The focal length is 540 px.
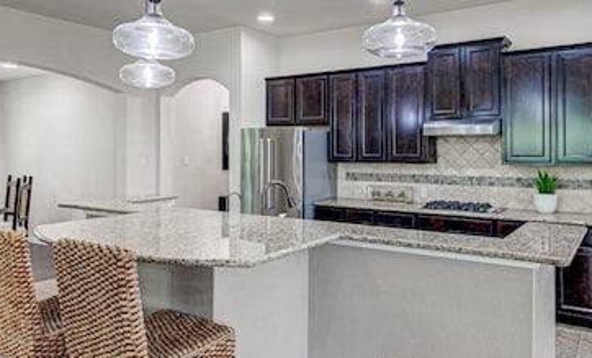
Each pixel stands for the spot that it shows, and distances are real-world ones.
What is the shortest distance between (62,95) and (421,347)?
8315mm

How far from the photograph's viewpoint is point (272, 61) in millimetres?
6589

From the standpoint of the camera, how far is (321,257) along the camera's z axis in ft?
8.75

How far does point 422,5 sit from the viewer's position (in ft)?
17.5

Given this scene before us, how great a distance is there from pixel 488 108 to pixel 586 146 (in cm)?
86

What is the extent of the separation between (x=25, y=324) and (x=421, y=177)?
454 centimetres

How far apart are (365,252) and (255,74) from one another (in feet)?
13.6

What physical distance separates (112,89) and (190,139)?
1.53 metres

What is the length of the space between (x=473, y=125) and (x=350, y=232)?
118 inches

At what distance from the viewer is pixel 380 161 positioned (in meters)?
5.65

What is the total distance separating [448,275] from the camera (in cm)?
231

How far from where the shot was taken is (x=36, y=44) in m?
5.65

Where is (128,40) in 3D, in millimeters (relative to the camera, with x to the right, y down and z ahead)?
(-868, -710, 2796)

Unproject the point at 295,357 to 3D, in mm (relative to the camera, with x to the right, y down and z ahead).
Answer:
(-6, 894, 2623)

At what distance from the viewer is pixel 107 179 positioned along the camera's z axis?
332 inches

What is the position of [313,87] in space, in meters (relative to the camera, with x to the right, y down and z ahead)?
(0.18, -0.99, 6.05)

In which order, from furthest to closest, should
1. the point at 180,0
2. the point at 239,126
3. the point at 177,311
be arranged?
the point at 239,126, the point at 180,0, the point at 177,311

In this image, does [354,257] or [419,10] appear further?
[419,10]

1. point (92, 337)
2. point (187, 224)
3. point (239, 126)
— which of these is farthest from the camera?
point (239, 126)

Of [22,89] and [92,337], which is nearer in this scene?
[92,337]

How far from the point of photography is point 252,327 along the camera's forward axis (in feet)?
7.60

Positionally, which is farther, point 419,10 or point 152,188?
point 152,188

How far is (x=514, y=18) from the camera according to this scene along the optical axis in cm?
525
